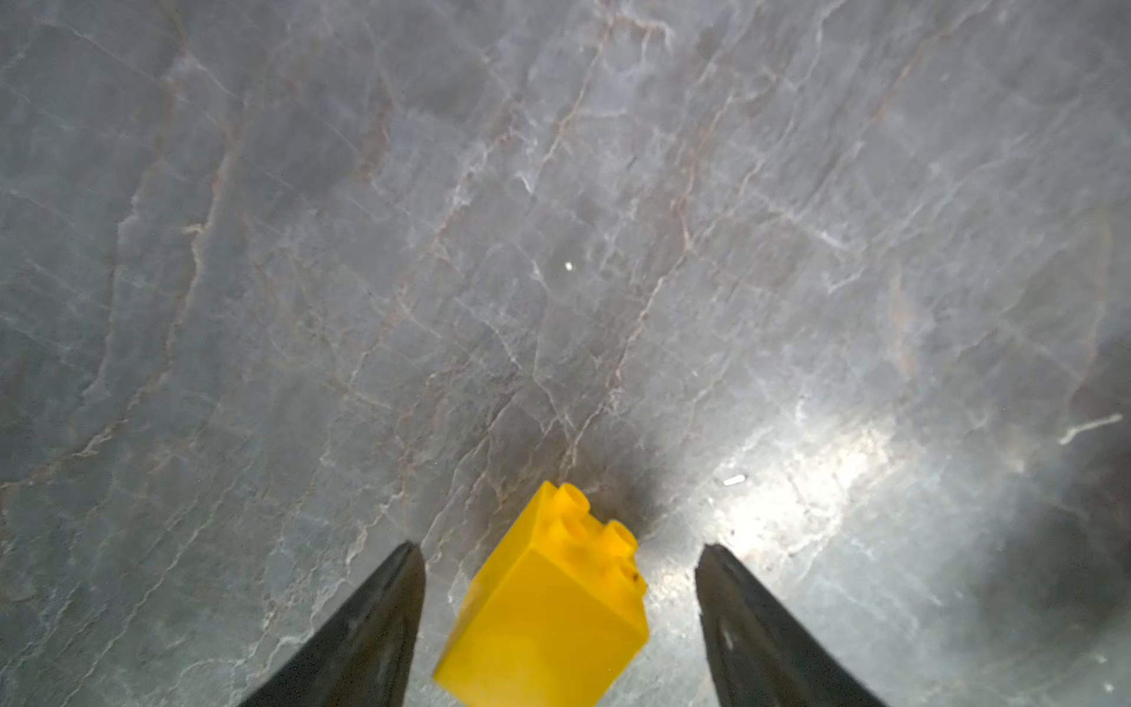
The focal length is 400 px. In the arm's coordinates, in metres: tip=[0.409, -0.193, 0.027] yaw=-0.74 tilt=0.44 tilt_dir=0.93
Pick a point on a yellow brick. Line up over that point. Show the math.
Yellow brick: pixel (551, 618)
Spot straight below the gripper: (562, 579)
Offset right in the image ≈ -0.002 m
Offset up in the image ≈ -0.001 m
Image right, in the arm's axes = (cos(yaw), sin(yaw)) = (cos(-0.74), sin(-0.74)) = (0.738, -0.674)
Image up, in the arm's axes = (-sin(yaw), cos(yaw)) = (0.674, 0.738)
Move = offset right × image right + offset up × image up = -0.002 × (0.738, -0.674) + (-0.001) × (0.674, 0.738) = (-0.002, 0.001) m
Target = tip + move = (0.409, -0.193) + (-0.002, 0.001) = (0.407, -0.192) m
Length of the move = √((-0.002)² + 0.001²) = 0.002 m
Lined up to begin with (within 0.02 m)? 0.002 < 0.02, so yes
